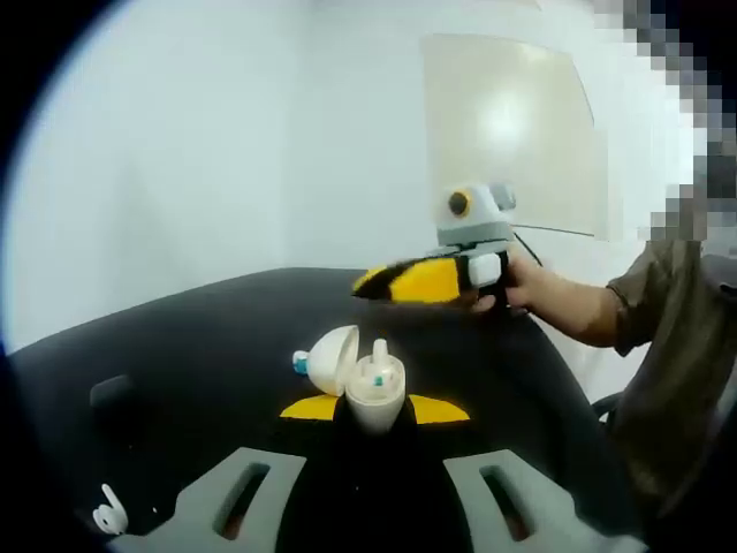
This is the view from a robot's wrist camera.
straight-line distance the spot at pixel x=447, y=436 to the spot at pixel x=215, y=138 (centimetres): 75.2
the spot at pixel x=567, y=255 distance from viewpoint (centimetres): 55.6
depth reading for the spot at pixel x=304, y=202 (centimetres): 78.4
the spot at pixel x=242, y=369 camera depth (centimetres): 17.7
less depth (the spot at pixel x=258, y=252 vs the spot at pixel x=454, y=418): spot at pixel x=454, y=418
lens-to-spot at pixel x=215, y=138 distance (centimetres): 46.6
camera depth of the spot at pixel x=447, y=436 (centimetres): 7.0
